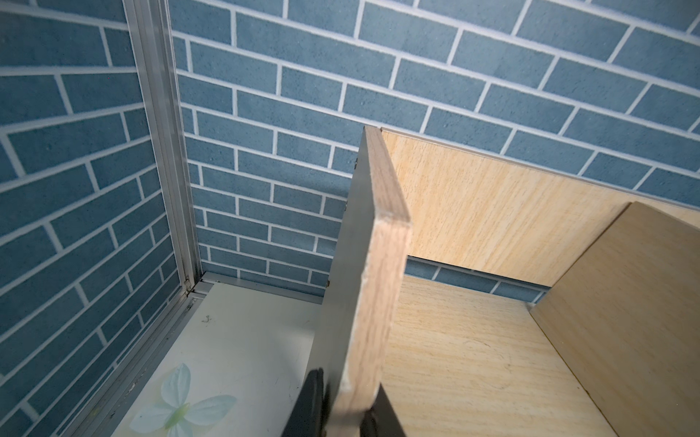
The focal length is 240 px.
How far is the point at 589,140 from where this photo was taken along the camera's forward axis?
347 millimetres

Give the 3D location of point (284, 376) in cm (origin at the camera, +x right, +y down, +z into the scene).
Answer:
(-9.3, 21.6, 38.7)

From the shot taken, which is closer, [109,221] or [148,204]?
[109,221]

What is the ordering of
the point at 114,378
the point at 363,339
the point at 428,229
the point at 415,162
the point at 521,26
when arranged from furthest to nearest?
1. the point at 114,378
2. the point at 521,26
3. the point at 428,229
4. the point at 415,162
5. the point at 363,339

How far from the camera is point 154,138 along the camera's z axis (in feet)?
1.215

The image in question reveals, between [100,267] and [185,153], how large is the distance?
196 mm

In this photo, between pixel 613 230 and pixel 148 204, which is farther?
pixel 148 204

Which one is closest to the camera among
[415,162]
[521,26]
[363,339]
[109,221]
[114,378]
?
[363,339]

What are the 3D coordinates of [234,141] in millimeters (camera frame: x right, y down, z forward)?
(-175, -135, 395)

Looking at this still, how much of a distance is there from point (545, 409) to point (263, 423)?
0.329 meters

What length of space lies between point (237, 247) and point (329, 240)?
0.196m

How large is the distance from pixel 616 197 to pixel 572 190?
0.105ft

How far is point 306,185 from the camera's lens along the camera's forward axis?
1.390 feet

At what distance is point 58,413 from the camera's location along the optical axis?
0.312 metres

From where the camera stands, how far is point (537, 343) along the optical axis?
0.668ft

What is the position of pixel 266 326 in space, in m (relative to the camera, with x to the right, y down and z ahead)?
(-0.141, 0.165, 0.447)

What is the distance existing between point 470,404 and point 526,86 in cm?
36.5

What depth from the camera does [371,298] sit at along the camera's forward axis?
64 millimetres

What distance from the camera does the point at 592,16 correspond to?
282mm

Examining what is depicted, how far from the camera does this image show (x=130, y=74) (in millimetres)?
317

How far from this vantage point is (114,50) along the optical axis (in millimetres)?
292

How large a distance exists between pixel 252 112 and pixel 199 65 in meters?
0.086

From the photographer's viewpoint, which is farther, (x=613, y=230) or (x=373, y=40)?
(x=373, y=40)
